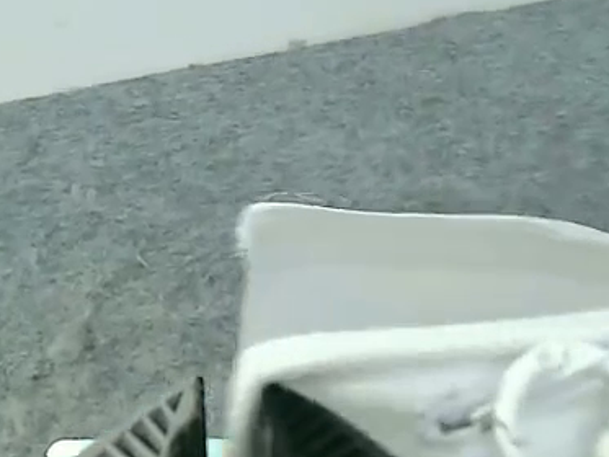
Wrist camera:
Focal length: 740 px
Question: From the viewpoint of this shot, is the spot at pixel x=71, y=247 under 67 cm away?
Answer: Yes

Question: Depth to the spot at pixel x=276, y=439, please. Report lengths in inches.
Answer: 4.5 in

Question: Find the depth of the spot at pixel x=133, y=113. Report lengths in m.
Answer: 0.350 m

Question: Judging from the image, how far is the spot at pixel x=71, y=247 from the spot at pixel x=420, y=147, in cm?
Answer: 15.0 cm

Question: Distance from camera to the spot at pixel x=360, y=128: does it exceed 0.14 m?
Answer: Yes

